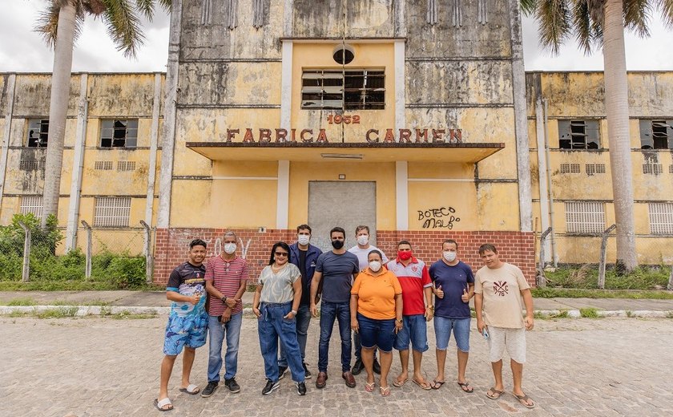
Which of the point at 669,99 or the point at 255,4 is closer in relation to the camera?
the point at 255,4

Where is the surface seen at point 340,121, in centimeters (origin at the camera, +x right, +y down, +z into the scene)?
(11, -256, 1034)

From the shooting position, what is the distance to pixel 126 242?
14.8 m

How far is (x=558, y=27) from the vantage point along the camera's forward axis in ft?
42.2

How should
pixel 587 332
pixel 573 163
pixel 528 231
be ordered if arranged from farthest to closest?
pixel 573 163 → pixel 528 231 → pixel 587 332

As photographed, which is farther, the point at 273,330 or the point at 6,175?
the point at 6,175

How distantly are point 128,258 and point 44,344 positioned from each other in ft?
17.2

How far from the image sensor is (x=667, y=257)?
13492 millimetres

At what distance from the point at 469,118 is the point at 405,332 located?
7.95m

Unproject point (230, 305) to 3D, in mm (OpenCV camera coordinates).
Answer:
(-1169, 1063, 3863)

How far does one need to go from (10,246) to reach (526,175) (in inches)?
622

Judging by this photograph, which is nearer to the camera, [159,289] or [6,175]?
[159,289]

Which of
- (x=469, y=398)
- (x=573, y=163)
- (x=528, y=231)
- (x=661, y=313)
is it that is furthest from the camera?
(x=573, y=163)

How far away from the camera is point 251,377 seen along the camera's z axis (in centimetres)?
427

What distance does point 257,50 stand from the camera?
34.7 feet

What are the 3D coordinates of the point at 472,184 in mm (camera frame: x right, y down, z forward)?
(3883, -676, 10031)

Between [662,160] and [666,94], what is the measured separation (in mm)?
2827

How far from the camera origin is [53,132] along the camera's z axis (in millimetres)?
12883

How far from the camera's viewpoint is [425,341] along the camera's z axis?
4.16 metres

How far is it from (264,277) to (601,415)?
146 inches

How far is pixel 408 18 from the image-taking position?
34.8ft

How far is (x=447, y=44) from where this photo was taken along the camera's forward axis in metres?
10.5

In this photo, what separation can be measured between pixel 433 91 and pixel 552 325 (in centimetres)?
681
